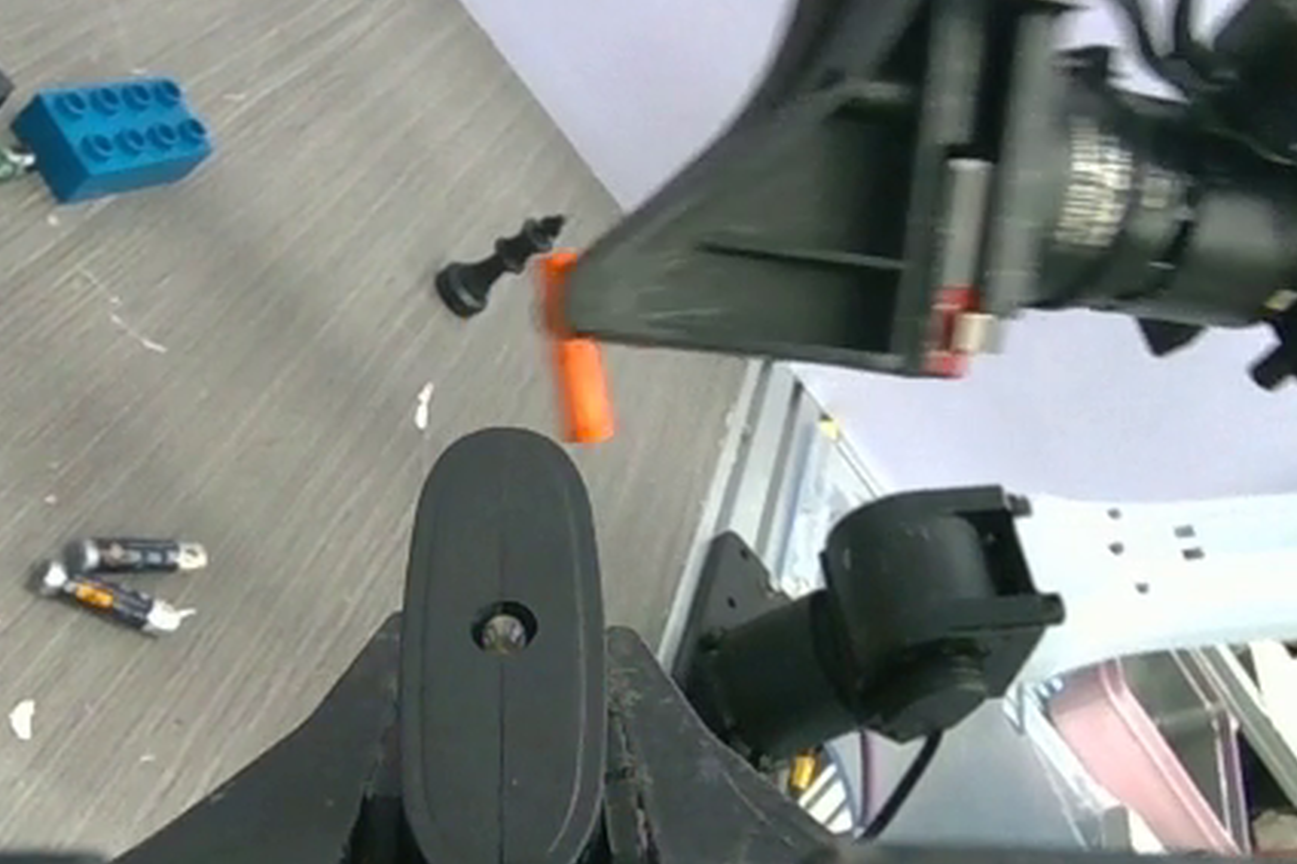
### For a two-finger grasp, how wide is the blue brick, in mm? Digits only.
37

